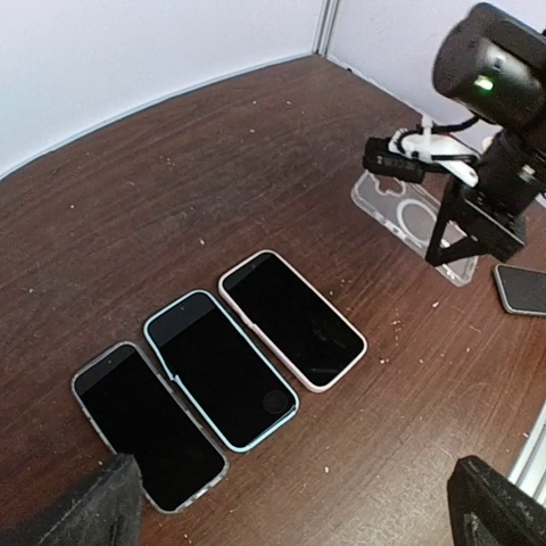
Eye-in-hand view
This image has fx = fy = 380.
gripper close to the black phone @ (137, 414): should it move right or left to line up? Left.
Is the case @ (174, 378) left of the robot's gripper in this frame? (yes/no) Yes.
